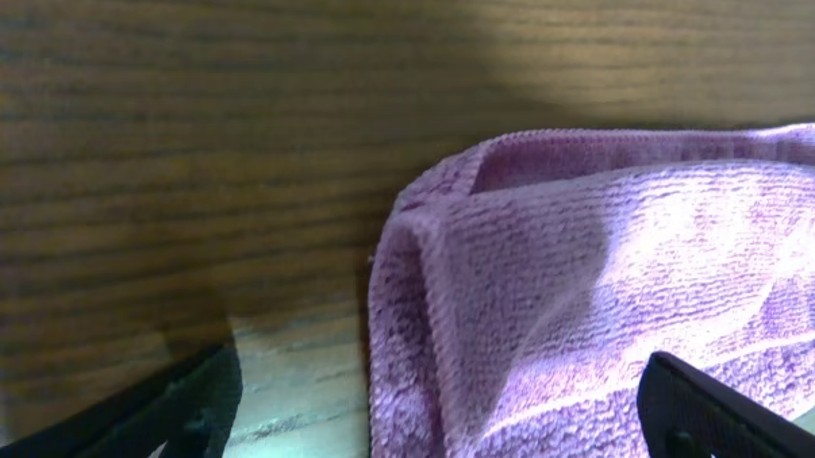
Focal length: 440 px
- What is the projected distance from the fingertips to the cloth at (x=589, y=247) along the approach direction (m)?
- 0.020 metres
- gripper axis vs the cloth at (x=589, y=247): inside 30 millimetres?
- No
